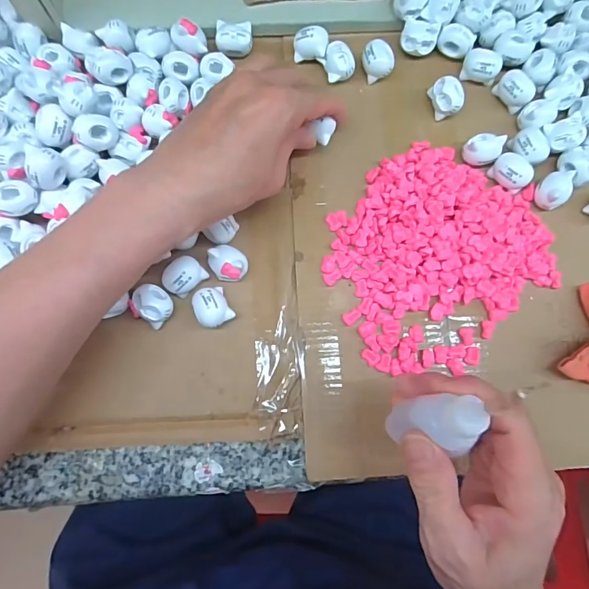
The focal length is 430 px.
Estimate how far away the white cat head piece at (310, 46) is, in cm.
30.6
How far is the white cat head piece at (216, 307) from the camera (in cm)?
27.0
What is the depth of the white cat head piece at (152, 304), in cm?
26.8
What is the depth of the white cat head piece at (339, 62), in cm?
30.5
